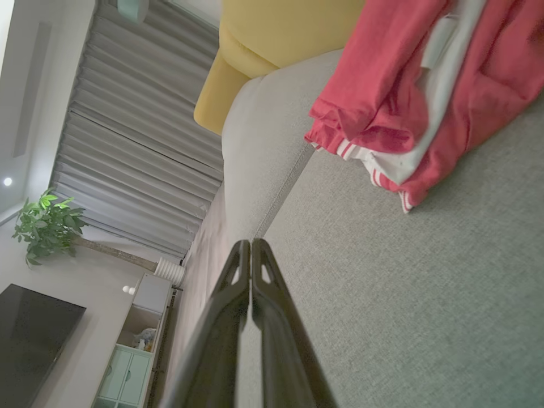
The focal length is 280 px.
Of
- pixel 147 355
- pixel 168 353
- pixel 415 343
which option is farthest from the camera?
pixel 168 353

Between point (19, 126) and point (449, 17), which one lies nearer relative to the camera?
point (449, 17)

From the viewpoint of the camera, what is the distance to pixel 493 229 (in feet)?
0.47

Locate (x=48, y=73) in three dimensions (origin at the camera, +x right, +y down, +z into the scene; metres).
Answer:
(-2.510, -1.474, 2.991)

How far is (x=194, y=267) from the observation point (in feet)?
9.88

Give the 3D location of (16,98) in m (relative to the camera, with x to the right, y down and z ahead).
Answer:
(-2.611, -1.091, 2.665)

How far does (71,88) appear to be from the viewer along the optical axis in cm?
309.0

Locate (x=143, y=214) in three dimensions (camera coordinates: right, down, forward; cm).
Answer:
(-179.5, 14.4, 377.4)

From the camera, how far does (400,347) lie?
0.15 metres

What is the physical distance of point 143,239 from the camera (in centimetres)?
388.8

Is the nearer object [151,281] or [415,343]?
[415,343]

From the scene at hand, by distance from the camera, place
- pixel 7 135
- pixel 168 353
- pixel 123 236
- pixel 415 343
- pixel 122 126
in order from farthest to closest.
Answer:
pixel 123 236 > pixel 122 126 > pixel 7 135 > pixel 168 353 > pixel 415 343

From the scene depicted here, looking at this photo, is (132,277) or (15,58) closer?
(15,58)

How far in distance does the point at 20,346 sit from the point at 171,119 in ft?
9.03

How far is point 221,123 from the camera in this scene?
275.9cm

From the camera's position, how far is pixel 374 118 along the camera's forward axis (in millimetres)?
182

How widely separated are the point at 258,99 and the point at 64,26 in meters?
3.13

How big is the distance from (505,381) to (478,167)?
4.21 inches

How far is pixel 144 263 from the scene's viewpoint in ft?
10.83

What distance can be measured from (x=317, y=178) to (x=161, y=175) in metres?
3.66

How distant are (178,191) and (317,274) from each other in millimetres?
3762

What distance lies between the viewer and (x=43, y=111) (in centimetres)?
310.1

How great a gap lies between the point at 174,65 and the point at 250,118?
2.68 meters
